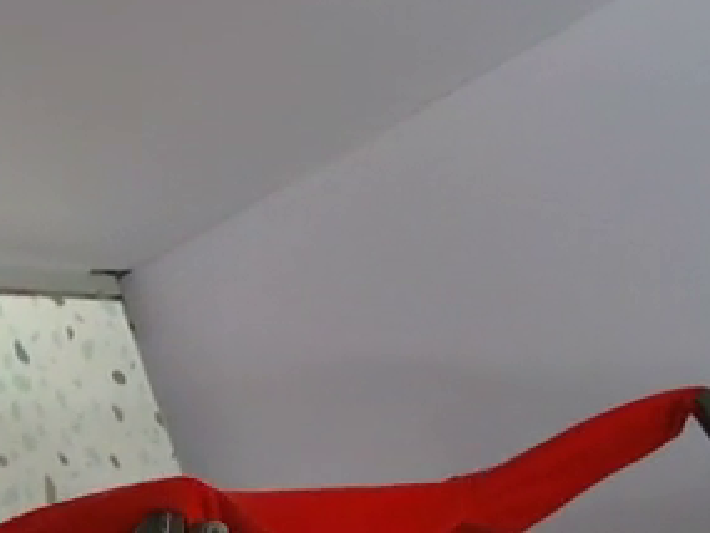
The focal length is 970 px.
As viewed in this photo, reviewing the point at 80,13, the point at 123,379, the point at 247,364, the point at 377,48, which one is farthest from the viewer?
the point at 247,364

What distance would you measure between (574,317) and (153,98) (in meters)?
0.40

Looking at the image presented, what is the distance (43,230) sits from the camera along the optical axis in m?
0.76

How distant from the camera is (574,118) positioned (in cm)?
84.4

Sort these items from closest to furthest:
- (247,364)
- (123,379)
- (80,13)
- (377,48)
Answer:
(80,13) < (377,48) < (123,379) < (247,364)

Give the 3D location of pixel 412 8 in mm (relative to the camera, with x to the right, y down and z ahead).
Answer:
(36, -170, 677)

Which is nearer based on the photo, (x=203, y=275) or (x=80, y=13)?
(x=80, y=13)

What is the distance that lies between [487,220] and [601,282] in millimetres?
110

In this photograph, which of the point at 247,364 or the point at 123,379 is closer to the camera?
the point at 123,379

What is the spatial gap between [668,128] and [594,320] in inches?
6.34

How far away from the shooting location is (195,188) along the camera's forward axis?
0.83 m

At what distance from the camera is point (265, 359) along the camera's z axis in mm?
922

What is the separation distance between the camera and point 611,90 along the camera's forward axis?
83.5 centimetres

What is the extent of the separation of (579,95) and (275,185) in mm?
272

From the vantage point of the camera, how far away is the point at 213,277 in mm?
950

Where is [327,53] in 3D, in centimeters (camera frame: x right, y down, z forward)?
(-2.1, -14.4, 68.7)

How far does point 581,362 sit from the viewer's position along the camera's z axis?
82.4 centimetres

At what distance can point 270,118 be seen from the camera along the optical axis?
750mm

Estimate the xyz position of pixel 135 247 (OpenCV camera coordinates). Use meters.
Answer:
(-0.208, -0.017, 0.908)

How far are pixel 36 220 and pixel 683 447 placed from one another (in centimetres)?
53.9

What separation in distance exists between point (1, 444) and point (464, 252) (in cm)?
42.2

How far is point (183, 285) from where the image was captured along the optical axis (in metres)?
0.96
